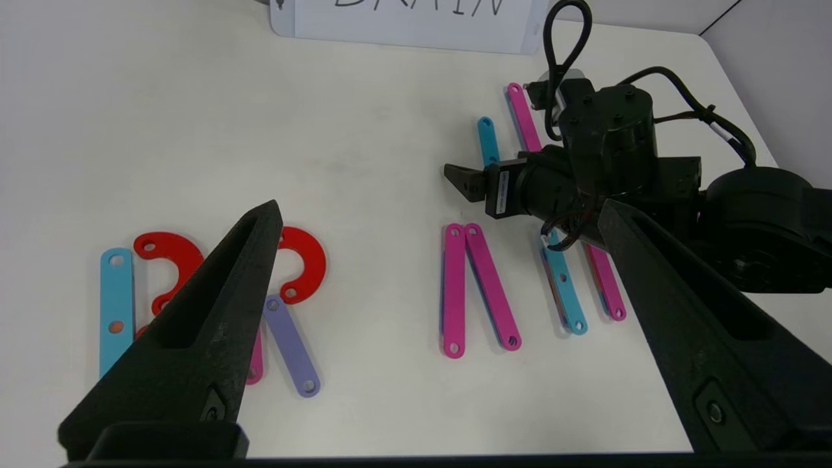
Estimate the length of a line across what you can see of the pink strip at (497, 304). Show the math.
Real size ≈ 13.0 cm
Endpoints: (469, 223), (513, 350)
Apparent size = √((513 - 469)² + (350 - 223)²) = 134 px
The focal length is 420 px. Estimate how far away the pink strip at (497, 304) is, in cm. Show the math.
Distance = focal length × real size / apparent size = 420 × 13.0 / 134 = 40.7 cm
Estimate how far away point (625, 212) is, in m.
0.12
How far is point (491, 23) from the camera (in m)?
0.53
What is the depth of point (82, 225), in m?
0.32
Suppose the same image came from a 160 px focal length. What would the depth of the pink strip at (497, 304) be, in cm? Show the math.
Distance = focal length × real size / apparent size = 160 × 13.0 / 134 = 15.5 cm
